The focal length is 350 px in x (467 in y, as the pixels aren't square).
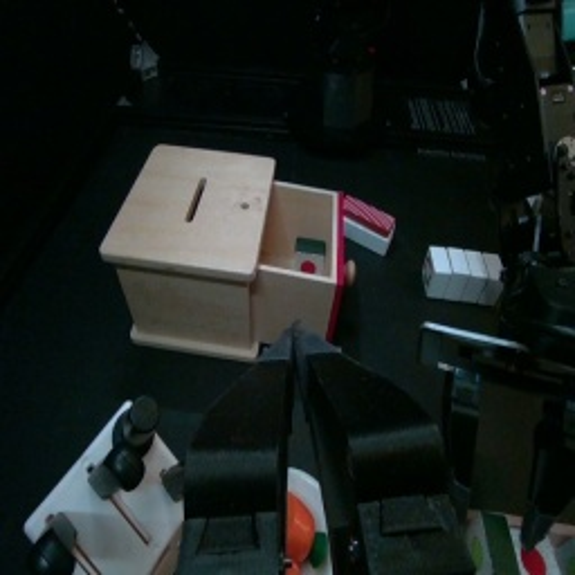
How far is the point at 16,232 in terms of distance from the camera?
540 mm

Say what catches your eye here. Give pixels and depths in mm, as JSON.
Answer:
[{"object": "wooden box", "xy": [203, 250], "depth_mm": 372}]

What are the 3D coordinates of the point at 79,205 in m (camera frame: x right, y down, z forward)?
(-0.360, -0.109, 0.601)

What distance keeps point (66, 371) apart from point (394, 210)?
531mm

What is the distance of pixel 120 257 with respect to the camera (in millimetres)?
368

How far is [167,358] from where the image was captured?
445mm

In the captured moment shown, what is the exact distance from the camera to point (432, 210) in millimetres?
628

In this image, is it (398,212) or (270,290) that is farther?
(398,212)

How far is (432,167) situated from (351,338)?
1.254 ft

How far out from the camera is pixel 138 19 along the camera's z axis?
0.815 metres

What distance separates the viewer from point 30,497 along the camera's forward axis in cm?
35.1

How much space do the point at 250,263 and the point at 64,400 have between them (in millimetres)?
258

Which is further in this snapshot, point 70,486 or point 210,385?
point 210,385

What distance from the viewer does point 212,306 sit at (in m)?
0.401

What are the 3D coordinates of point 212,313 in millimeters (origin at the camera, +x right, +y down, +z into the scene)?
(-88, 20, 408)

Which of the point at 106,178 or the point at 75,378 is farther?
the point at 106,178

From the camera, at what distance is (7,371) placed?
1.403 feet

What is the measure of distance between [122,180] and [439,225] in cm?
56.8
